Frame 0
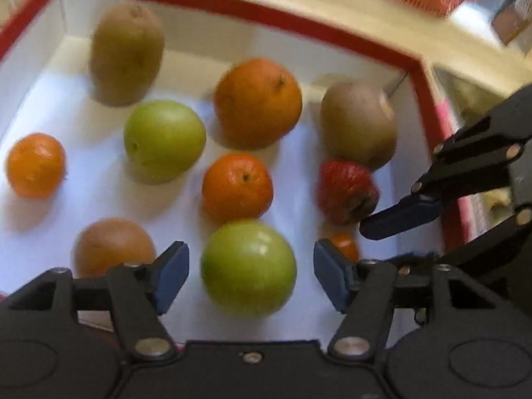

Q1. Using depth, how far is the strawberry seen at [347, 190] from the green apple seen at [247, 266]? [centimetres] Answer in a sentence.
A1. I'd say 9.2 cm.

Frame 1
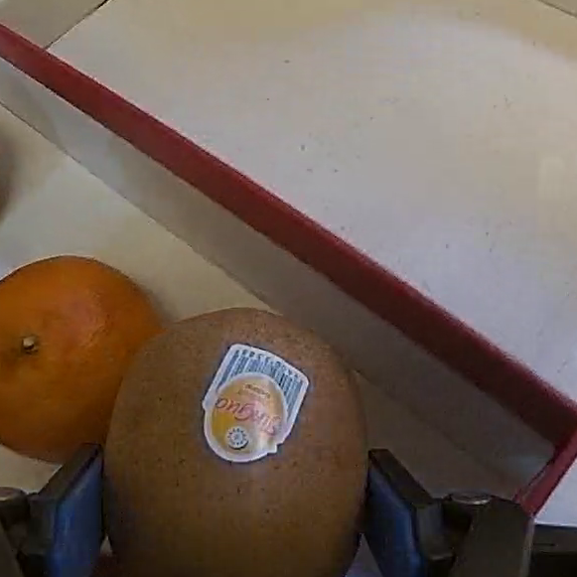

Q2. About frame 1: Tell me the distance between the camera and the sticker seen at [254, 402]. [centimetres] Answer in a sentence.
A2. The camera is 11.2 cm from the sticker seen at [254, 402].

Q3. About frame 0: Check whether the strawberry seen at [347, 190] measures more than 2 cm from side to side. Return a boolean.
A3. True

